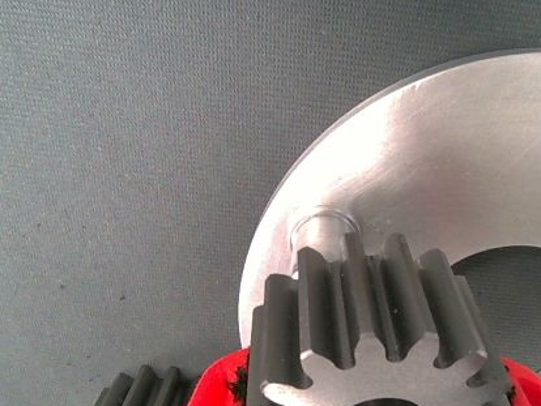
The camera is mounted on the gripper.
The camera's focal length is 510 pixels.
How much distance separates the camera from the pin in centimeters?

11.1 centimeters.

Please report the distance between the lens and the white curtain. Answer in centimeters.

Not in the image.

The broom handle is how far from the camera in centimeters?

Broom handle not visible.

